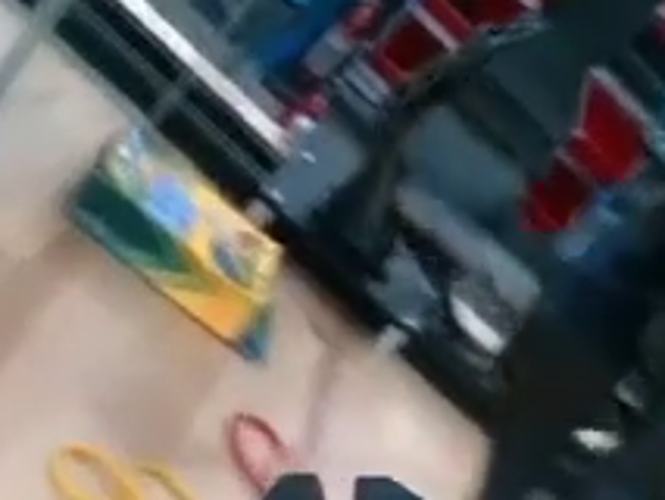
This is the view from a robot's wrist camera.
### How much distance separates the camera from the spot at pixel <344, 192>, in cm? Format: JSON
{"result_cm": 62.2}

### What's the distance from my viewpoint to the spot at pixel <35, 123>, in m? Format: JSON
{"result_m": 0.489}

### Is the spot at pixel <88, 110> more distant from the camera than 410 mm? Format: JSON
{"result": true}

